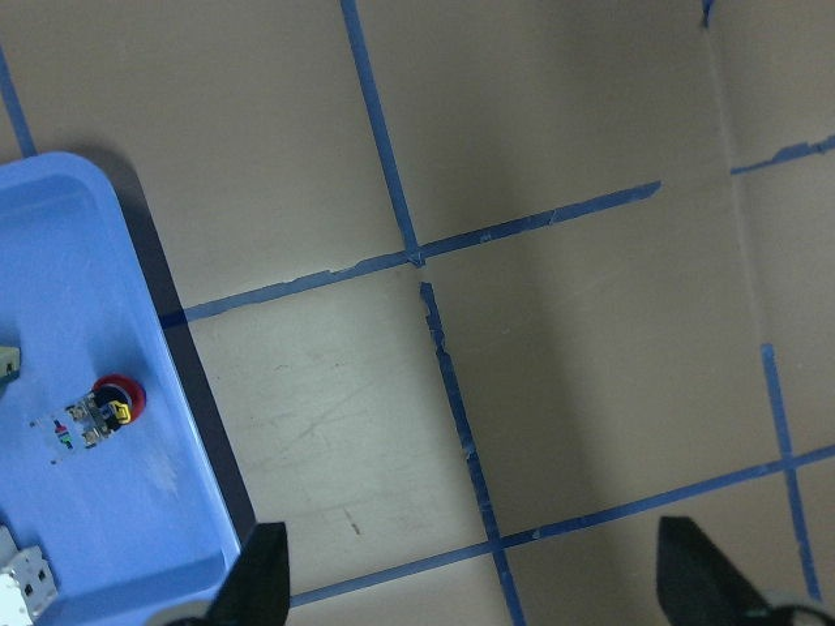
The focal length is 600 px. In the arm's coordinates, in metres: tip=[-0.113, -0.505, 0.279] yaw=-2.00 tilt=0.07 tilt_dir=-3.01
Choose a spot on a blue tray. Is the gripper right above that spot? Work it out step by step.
Blue tray: at (128, 522)
Going straight down, the gripper lands at: (424, 331)
Gap right in the image ≈ -0.225 m
Gap up in the image ≈ -0.141 m
Image right, in the arm's axes = (cos(yaw), sin(yaw)) = (cos(-2.00), sin(-2.00)) = (-0.416, -0.909)
Image up, in the arm's axes = (-sin(yaw), cos(yaw)) = (0.909, -0.416)
Move = gap right * image right + gap up * image up = -0.225 * (-0.416, -0.909) + (-0.141) * (0.909, -0.416) = (-0.035, 0.263) m
New position = tip + move = (-0.113, -0.505) + (-0.035, 0.263) = (-0.148, -0.242) m
Distance to move = sqrt((-0.035)^2 + 0.263^2) = 0.265 m
Lined up (within 0.02 m)? 0.265 >= 0.02, so no
